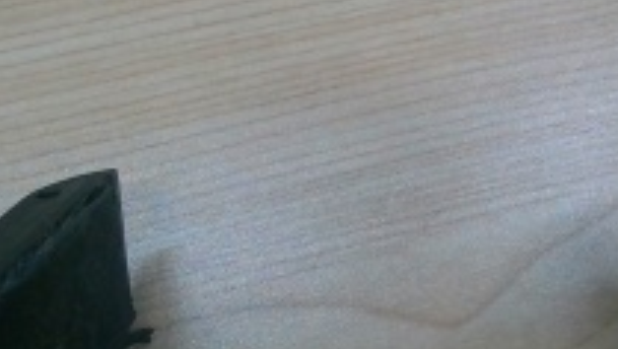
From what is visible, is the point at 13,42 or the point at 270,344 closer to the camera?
the point at 270,344

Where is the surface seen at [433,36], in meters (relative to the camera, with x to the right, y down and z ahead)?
(0.024, -0.027, 0.124)

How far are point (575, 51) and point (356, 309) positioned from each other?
0.216 feet

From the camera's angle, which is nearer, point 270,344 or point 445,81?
point 270,344

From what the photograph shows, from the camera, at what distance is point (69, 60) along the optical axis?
124mm

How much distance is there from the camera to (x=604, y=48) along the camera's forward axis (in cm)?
12.1

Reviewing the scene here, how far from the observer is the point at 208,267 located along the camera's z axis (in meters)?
0.10

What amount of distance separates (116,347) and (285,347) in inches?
0.98

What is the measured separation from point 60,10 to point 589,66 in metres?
0.10

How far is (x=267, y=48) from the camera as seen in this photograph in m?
0.12

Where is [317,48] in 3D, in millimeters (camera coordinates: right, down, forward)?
(2, -24, 123)

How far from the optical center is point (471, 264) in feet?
0.34

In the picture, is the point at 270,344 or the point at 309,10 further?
the point at 309,10

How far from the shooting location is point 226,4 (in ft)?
0.42

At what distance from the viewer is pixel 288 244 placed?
0.345 feet

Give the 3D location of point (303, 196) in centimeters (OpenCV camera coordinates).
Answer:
(-0.1, 0.4, 10.9)

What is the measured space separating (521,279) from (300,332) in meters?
0.04

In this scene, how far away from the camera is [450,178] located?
4.32 inches

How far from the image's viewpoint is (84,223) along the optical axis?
3.08 inches

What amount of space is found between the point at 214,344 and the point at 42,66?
0.06 meters

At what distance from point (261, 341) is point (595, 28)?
0.09 m
